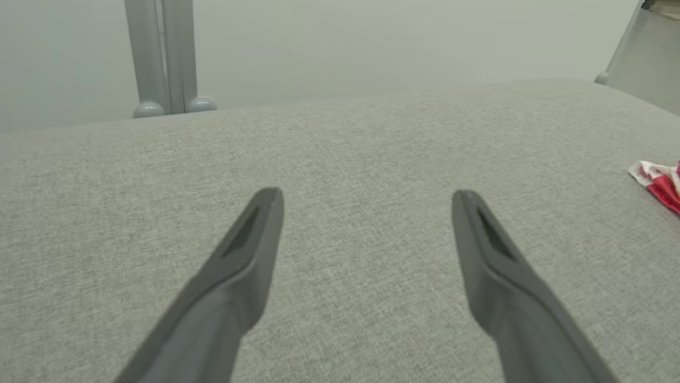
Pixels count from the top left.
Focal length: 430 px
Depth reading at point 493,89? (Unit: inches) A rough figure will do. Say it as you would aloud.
Eighteen inches.
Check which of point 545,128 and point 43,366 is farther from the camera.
Point 545,128.
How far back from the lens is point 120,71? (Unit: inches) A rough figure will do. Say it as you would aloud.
Twenty-one inches.
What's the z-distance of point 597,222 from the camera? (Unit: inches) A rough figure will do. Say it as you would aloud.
Ten inches.
